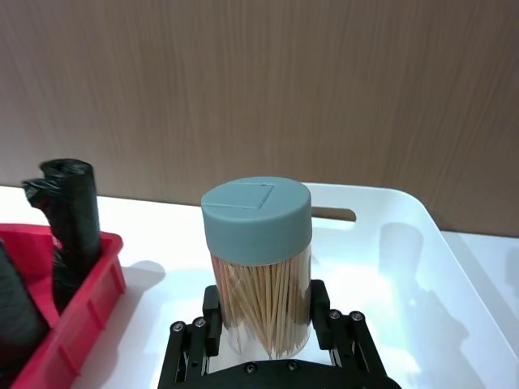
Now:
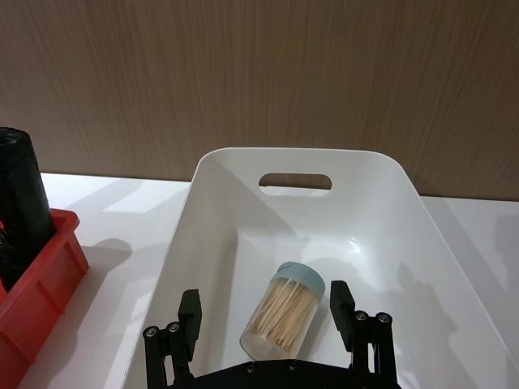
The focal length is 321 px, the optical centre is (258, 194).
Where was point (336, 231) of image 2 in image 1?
[358, 262]
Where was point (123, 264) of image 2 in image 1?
[157, 285]
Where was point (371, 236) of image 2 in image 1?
[392, 268]
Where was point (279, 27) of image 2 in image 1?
[311, 75]
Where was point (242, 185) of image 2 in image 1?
hidden
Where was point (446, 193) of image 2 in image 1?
[462, 229]
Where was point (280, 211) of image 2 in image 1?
hidden
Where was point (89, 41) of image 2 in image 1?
[138, 80]
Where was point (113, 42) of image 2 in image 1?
[160, 82]
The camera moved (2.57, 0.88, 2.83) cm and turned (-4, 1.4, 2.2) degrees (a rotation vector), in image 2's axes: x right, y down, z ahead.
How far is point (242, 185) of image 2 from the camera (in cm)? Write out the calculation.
In image 1: hidden, so can't triangulate
Estimated depth ≈ 34.8 cm
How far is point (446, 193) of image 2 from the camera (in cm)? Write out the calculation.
In image 1: (462, 229)
Lens distortion: small
Without the rotation = (462, 229) rotated by (4, -1.4, -2.2) degrees = (451, 199)
Parallax in y = 199 - 193 = 6 px, too small to triangulate
Estimated depth ≈ 44.9 cm
